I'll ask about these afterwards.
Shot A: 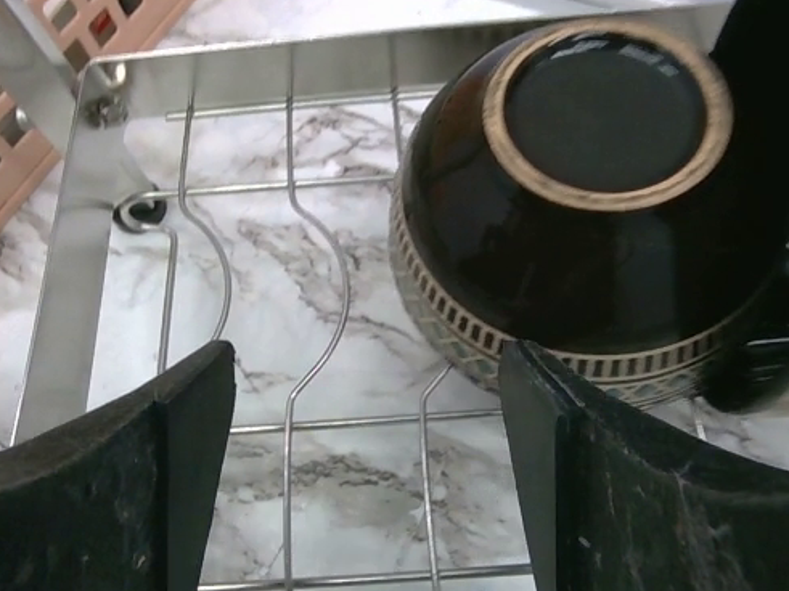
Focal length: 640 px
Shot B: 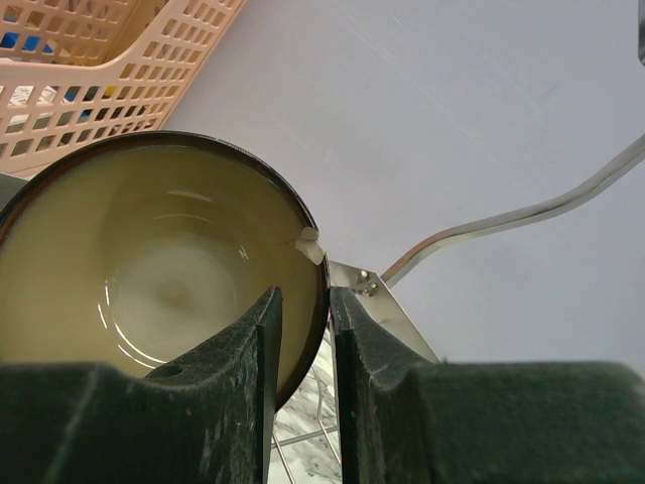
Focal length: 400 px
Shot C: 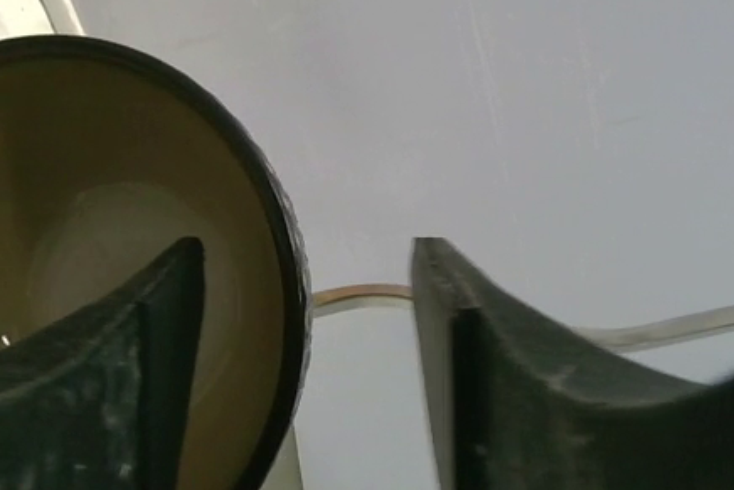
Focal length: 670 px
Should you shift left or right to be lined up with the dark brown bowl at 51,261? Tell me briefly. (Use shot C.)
Left, judging by the image.
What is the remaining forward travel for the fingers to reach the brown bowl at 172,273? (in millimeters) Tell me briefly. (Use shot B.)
That'd be 18 mm.
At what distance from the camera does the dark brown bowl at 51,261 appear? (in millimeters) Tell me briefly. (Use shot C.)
The camera is 155 mm from the dark brown bowl at 51,261.
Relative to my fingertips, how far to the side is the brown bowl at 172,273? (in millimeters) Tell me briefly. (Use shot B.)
Just about 58 mm to the left.
